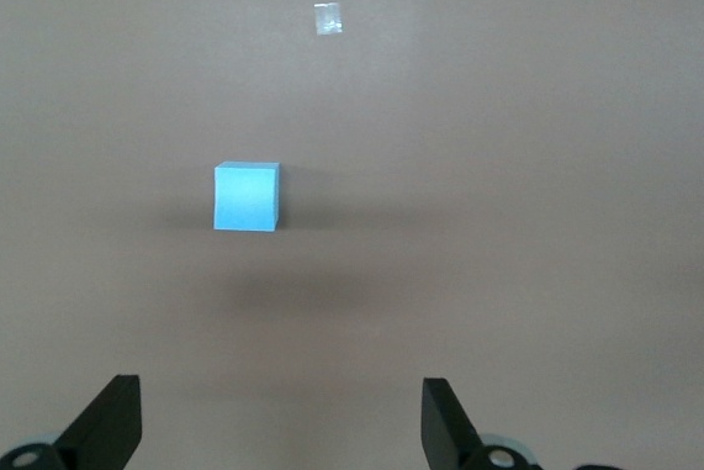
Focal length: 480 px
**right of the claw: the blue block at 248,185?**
No

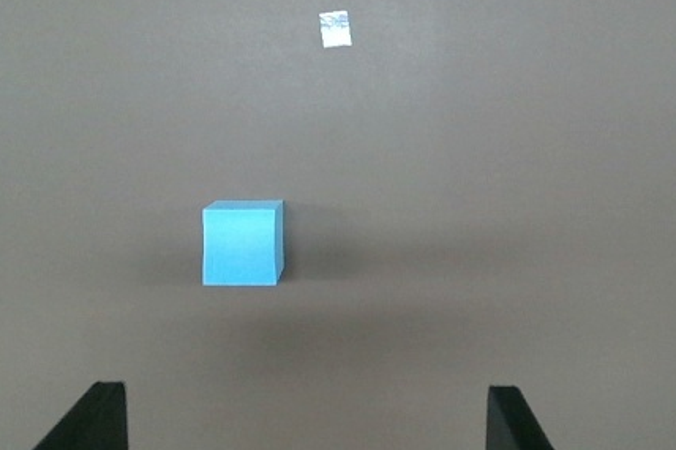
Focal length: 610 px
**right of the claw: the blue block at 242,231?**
No

